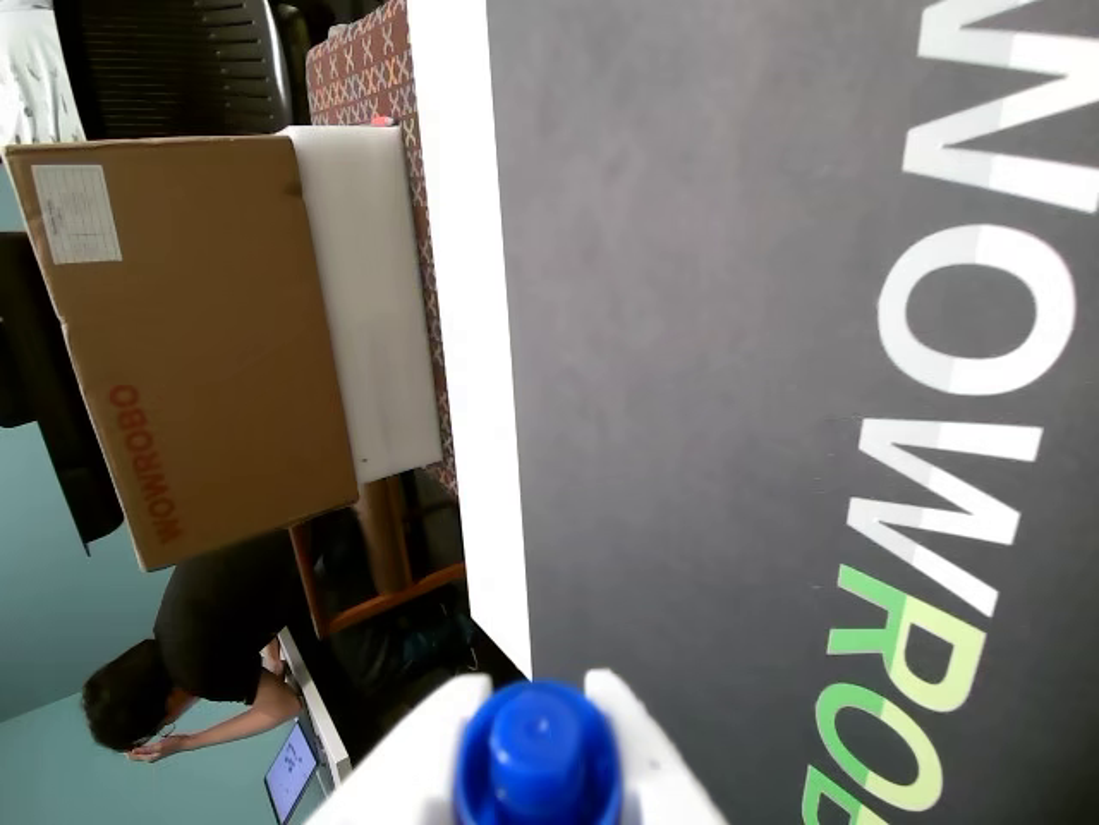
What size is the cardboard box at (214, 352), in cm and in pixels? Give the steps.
Real span ≈ 40.1 cm
Edges: (144, 142), (273, 528)
Apparent span = √((273 − 144)² + (528 − 142)²) = 407 px
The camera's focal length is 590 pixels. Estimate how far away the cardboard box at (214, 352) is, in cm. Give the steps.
Depth = focal length × real span / apparent span = 590 × 40.1 / 407 = 58.1 cm
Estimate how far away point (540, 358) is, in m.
0.284
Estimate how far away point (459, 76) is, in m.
0.280
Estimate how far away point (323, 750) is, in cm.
172.1
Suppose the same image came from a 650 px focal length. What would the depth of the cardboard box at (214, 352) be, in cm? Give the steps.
Depth = focal length × real span / apparent span = 650 × 40.1 / 407 = 64.0 cm
